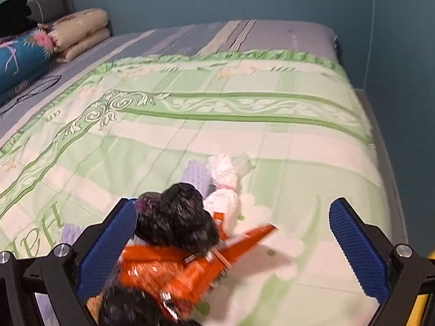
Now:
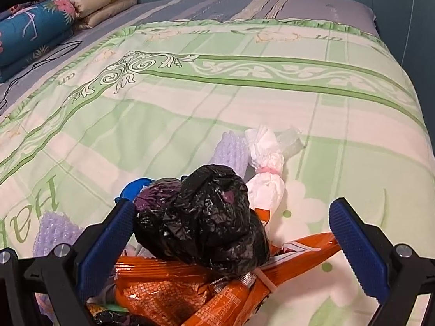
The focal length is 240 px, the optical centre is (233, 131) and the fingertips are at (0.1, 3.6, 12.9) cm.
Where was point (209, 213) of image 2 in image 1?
[180, 213]
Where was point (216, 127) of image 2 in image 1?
[186, 156]
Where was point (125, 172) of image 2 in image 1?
[116, 196]
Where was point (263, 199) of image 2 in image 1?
[219, 206]
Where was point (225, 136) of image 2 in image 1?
[191, 163]
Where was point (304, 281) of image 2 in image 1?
[254, 262]
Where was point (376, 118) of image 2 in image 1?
[314, 139]
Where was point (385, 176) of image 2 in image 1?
[319, 184]
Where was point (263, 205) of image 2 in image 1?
[219, 210]
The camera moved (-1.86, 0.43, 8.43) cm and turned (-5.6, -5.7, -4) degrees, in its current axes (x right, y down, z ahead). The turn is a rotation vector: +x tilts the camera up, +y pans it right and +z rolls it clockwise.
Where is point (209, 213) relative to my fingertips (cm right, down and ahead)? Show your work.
Match in image 1: (180, 213)
Lens distortion: too large to triangulate
Depth ≈ 10.6 cm
Right of the camera ≈ -1.1 cm
Down from the camera ≈ 3.8 cm
From the fingertips = (right, down, depth) - fingertips = (-1.1, 3.8, 10.6) - (0.1, 3.6, 12.9) = (-1.2, 0.2, -2.3) cm
If I closed now, would that point be between the fingertips? yes
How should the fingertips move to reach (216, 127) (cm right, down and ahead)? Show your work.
Match in image 1: (186, 156)
Lens distortion: small
Without the rotation = (186, 156) rotated by (5.6, 5.7, 4) degrees = (210, 130)
Disparity in x = 210 - 216 = -6 px, too small to triangulate
Depth ≈ 32.5 cm
Right of the camera = (x - centre x) * depth / focal length = (216 - 233) * 32.5 / 240 = -2.3 cm
Down from the camera = (y - centre y) * depth / focal length = (127 - 131) * 32.5 / 240 = -0.5 cm
From the fingertips = (right, down, depth) - fingertips = (-2.3, -0.5, 32.5) - (0.1, 3.6, 12.9) = (-2.4, -4.1, 19.6) cm
If I closed now, would that point be between the fingertips? no
